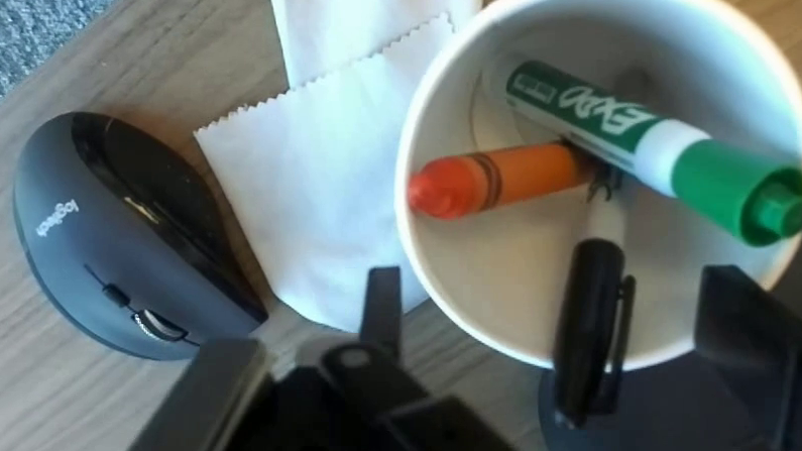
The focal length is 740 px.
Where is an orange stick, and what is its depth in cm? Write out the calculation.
Location: (521, 173)
Edges: (495, 149), (506, 205)
Size in pixels = sqrt((506 - 495)^2 + (205 - 149)^2) = 57 px
Physical size: about 1.4 cm
Distance = focal length * physical size / size in pixels = 740 * 1.4 / 57 = 18.2 cm
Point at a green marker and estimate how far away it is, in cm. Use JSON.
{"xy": [637, 143], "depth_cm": 17.2}
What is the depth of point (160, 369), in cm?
31.3
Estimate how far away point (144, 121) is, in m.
0.28
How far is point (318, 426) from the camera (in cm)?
11.4
